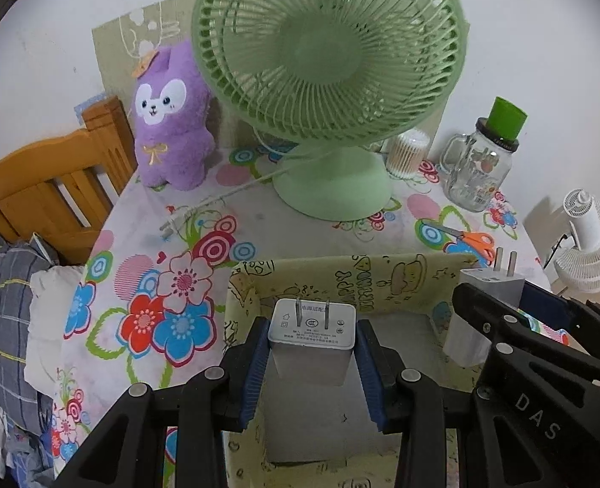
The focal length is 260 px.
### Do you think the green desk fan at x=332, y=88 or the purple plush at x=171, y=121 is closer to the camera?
The green desk fan.

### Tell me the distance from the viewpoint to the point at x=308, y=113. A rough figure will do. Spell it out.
Nineteen centimetres.

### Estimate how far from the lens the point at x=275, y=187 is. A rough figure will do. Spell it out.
Thirty-six centimetres.

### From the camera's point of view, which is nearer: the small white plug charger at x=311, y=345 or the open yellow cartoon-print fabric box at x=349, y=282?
The small white plug charger.

